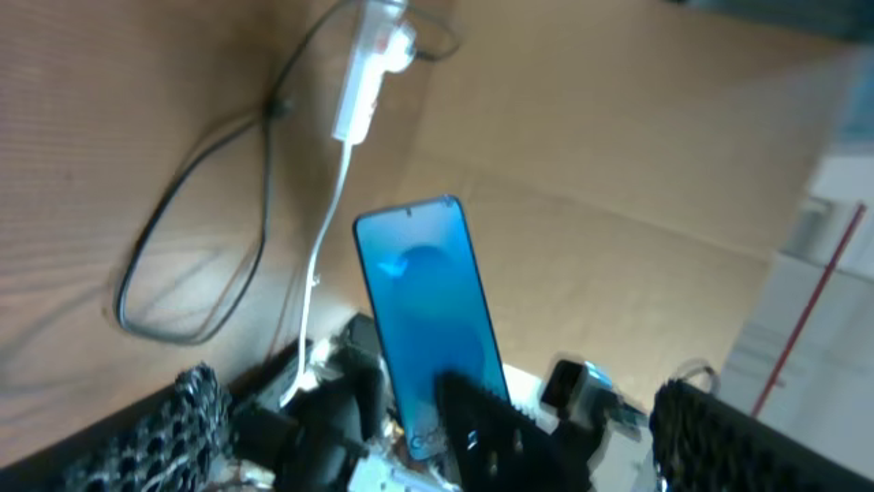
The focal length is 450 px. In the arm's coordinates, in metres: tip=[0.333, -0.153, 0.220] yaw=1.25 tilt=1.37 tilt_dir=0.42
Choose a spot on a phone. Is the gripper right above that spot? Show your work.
Phone: at (417, 258)
Spot straight below the gripper: left of the picture
Error right in the picture ~ 0.074 m
Error up in the picture ~ -0.169 m
Picture right, in the arm's axes = (cos(yaw), sin(yaw)) = (cos(1.25), sin(1.25)) = (0.315, 0.949)
Picture up, in the arm's axes = (-sin(yaw), cos(yaw)) = (-0.949, 0.315)
Move = error right * picture right + error up * picture up = 0.074 * (0.315, 0.949) + (-0.169) * (-0.949, 0.315) = (0.184, 0.017) m
Target = tip + move = (0.333, -0.153) + (0.184, 0.017) = (0.517, -0.136) m
Distance to move = sqrt(0.184**2 + 0.017**2) = 0.185 m
Lined up (within 0.02 m)? 0.185 >= 0.02, so no
